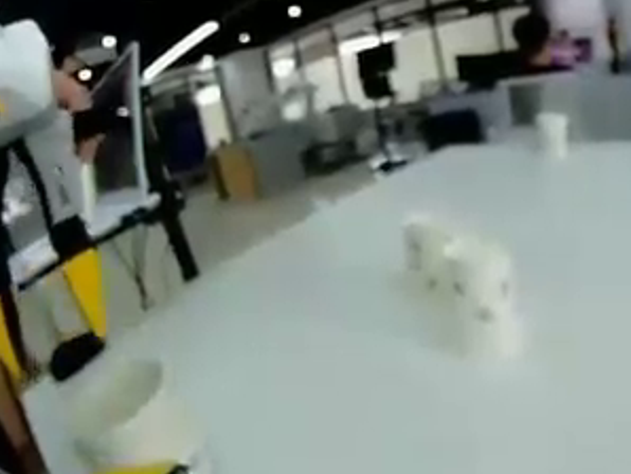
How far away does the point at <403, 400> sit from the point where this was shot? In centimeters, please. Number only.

30.5

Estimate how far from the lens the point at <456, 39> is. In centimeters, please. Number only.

500.9

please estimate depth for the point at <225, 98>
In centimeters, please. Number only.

575.2

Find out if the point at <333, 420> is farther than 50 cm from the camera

no

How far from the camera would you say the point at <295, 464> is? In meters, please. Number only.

0.275

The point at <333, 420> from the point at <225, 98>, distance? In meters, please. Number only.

5.923

